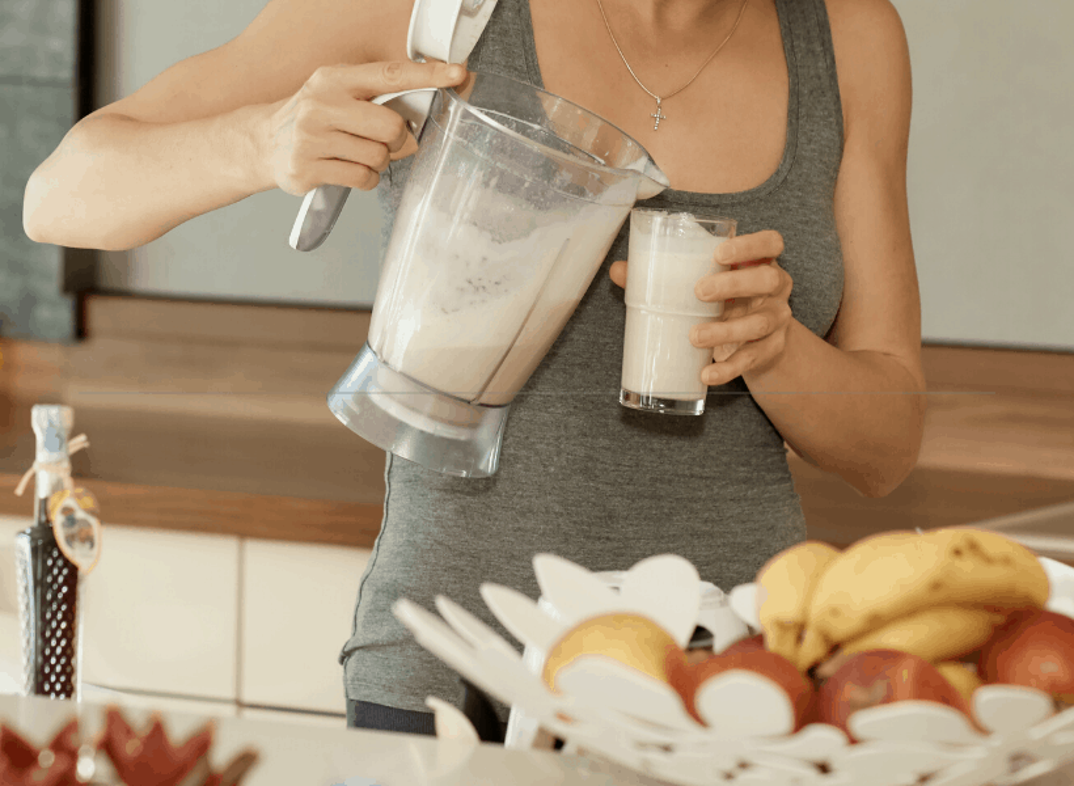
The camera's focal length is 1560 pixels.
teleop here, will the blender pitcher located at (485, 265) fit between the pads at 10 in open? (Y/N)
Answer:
Y
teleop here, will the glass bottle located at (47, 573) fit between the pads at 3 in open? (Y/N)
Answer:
Y
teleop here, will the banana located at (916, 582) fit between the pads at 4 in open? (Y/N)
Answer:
Y
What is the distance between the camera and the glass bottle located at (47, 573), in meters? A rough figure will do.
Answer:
1.19 m
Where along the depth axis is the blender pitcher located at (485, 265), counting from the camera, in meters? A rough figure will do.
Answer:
1.06 m
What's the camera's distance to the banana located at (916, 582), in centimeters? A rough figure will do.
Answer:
79 cm
